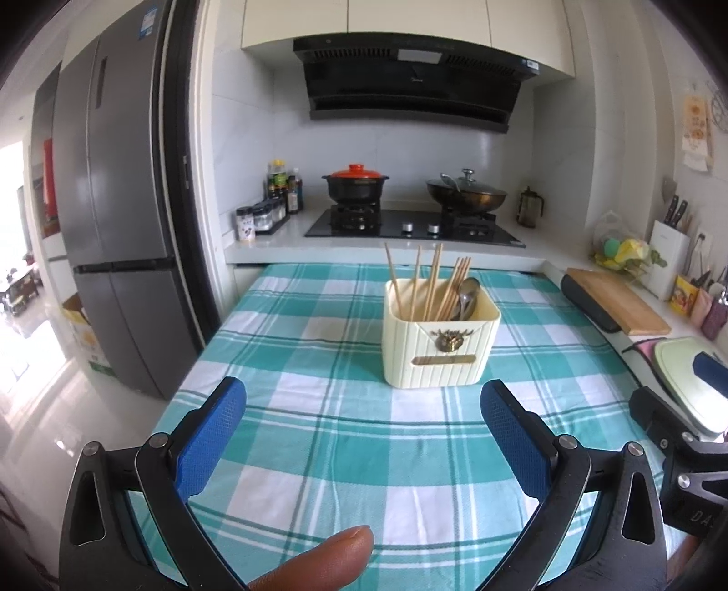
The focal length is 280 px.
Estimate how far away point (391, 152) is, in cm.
115.6
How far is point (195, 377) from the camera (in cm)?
41.2
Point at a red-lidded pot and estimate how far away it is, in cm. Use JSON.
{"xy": [355, 185], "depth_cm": 92.0}
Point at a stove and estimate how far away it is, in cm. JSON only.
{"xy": [342, 220], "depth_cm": 98.1}
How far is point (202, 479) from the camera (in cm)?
6.7
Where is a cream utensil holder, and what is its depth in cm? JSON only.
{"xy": [421, 353], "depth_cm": 37.5}
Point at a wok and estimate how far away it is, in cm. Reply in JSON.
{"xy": [466, 196], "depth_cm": 85.8}
